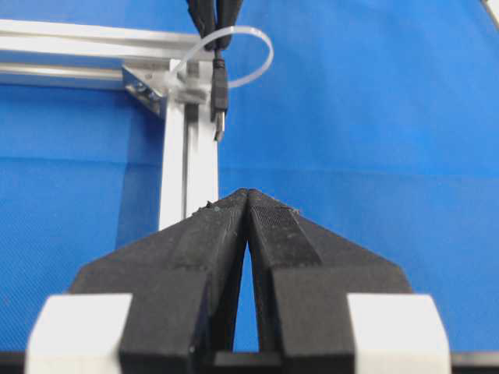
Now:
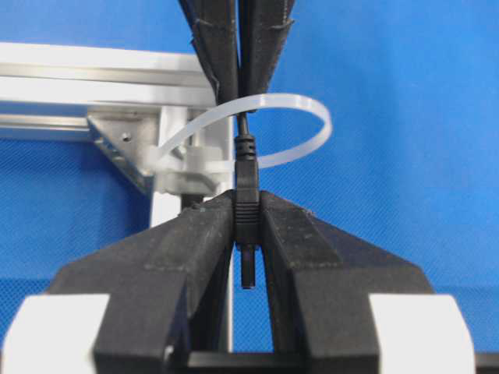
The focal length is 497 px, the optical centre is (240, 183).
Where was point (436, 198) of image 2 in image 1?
[352, 125]
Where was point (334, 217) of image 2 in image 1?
[284, 133]
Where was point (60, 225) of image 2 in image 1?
[103, 134]
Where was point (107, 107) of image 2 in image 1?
[134, 60]
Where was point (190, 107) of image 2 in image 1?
[188, 60]
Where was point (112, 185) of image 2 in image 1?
[136, 113]
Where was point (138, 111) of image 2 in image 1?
[155, 63]
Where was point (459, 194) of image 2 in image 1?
[368, 123]
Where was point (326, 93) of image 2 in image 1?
[277, 67]
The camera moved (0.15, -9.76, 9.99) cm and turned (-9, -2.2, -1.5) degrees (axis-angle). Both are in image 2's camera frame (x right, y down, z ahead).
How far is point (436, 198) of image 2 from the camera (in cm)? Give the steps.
In image 1: (352, 125)
Lens distortion: small
Corrected for the turn = (352, 125) rotated by (9, 2.2, 1.5) degrees = (379, 46)
Disparity in y = 46 - 198 = -152 px
Pixels from centre = 46 - 183 = -137 px
Depth = (focal length · move down - pixels from centre · move ahead) / disparity = (497 · (-9.76) - (-137) · 9.99) / (-152) = (-4850.72 - (-1368.63)) / (-152) = -3482.09 / (-152) = 22.9 cm
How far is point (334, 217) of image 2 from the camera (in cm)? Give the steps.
In image 1: (284, 133)
Lens distortion: small
Corrected for the turn = (284, 133) rotated by (9, 2.2, 1.5) degrees = (307, 53)
Disparity in y = 53 - 217 = -164 px
Pixels from centre = 53 - 183 = -130 px
Depth = (focal length · move down - pixels from centre · move ahead) / disparity = (497 · (-9.76) - (-130) · 9.99) / (-164) = (-4850.72 - (-1298.7)) / (-164) = -3552.02 / (-164) = 21.7 cm
